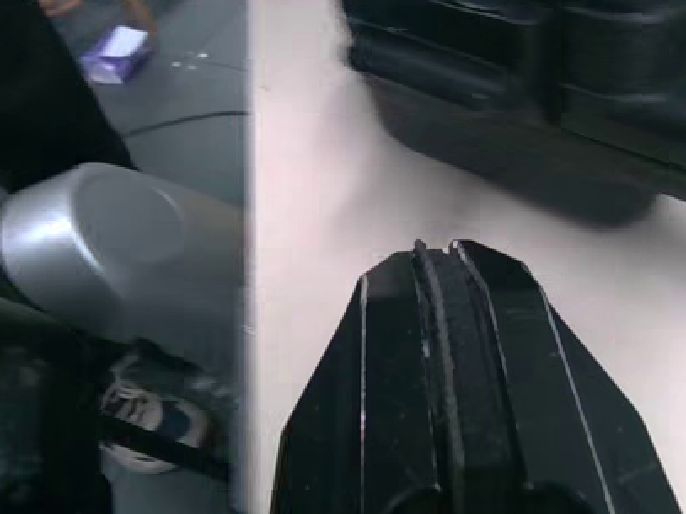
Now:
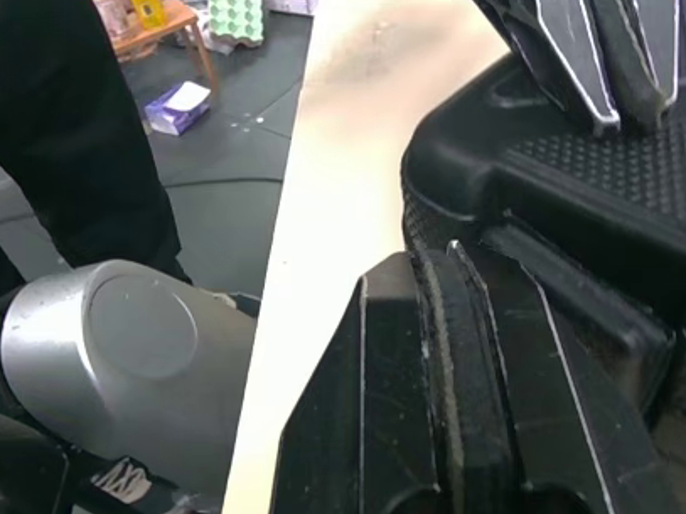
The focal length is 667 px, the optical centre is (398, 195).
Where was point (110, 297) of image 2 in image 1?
[95, 196]
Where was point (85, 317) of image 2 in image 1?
[75, 215]
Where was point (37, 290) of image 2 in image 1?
[21, 202]
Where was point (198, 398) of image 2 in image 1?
[198, 279]
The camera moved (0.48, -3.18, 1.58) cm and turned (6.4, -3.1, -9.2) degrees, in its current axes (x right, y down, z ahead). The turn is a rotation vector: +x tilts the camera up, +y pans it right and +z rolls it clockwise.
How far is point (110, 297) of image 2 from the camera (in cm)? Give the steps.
Match in image 1: (95, 196)
Lens distortion: small
Corrected for the turn = (95, 196) rotated by (-6.4, 3.1, 9.2) degrees = (134, 225)
Shift in y = 225 − 297 = -72 px
Pixels from centre = 225 − 195 = 30 px
Depth = (focal length × move down − pixels from centre × move ahead) / shift = (667 × (-3.18) − 30 × 1.58) / (-72) = (-2121.06 − 47.4) / (-72) = -2168.46 / (-72) = 30.1 cm
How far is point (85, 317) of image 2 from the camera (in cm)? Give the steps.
Match in image 1: (75, 215)
Lens distortion: small
Corrected for the turn = (75, 215) rotated by (-6.4, 3.1, 9.2) degrees = (112, 240)
Shift in y = 240 − 317 = -77 px
Pixels from centre = 240 − 195 = 45 px
Depth = (focal length × move down − pixels from centre × move ahead) / shift = (667 × (-3.18) − 45 × 1.58) / (-77) = (-2121.06 − 71.1) / (-77) = -2192.16 / (-77) = 28.5 cm
